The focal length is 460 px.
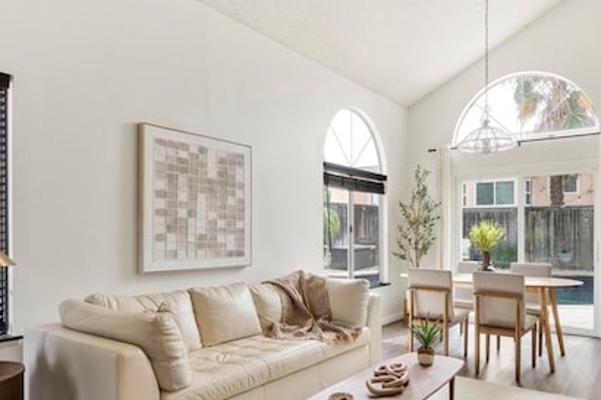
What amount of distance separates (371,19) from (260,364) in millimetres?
3455

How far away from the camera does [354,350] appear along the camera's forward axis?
11.7ft

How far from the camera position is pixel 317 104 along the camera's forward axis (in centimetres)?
498

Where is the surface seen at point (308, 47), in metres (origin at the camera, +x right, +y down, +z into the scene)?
(0.10, -1.49, 4.72)

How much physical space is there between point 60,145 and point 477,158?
191 inches

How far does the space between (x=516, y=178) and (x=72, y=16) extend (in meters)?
4.97

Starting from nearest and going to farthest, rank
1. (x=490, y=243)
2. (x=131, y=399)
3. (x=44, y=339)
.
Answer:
(x=131, y=399) < (x=44, y=339) < (x=490, y=243)

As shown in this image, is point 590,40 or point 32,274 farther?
point 590,40

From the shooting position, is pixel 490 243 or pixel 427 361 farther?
pixel 490 243

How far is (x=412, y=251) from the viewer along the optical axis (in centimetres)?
610

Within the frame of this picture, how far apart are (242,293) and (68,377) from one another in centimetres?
142

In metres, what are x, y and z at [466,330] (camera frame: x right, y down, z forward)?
(1.56, 1.23, 4.11)

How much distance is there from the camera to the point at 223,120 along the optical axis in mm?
3938

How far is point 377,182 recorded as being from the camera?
5930mm

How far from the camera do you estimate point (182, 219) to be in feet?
11.5

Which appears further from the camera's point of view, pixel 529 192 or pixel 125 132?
pixel 529 192

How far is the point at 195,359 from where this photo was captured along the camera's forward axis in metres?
2.81

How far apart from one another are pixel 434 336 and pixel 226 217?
194 centimetres

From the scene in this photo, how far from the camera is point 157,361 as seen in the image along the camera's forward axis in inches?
87.8

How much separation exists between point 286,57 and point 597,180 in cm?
372

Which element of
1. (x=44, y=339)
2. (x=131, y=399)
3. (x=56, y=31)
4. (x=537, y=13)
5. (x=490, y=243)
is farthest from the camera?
(x=537, y=13)

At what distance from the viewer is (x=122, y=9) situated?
10.9 ft

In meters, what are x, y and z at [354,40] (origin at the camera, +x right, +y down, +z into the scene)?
(0.56, -1.62, 4.84)
